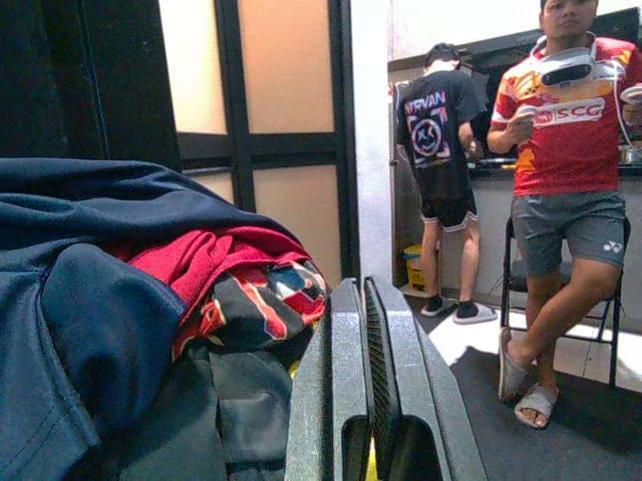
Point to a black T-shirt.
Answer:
(441,120)

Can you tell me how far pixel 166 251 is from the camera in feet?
0.876

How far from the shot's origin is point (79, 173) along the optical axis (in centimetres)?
28.1

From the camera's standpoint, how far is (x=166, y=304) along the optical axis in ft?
0.657

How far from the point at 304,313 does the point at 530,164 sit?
4.400 feet

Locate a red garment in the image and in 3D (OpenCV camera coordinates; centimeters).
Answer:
(217, 257), at (-7.0, 1.5, 27.4)

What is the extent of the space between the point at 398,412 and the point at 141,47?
52.3 cm

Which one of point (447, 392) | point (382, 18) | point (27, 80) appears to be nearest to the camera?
point (447, 392)

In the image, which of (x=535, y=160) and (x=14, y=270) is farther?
(x=535, y=160)

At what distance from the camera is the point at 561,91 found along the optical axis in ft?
4.306

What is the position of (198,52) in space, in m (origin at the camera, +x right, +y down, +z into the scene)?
(-0.279, -0.410, 0.913)

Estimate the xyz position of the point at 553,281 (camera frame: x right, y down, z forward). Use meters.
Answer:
(0.792, 0.160, 1.386)

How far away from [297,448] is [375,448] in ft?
0.061

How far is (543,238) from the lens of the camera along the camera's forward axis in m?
1.351

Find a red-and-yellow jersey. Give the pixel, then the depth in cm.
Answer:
[572, 130], 130.2 cm

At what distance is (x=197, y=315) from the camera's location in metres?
0.234

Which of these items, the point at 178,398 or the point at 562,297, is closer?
the point at 178,398

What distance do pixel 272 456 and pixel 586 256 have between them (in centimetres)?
133.9

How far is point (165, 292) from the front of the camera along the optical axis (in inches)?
8.05

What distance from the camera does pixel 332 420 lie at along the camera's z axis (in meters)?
0.065
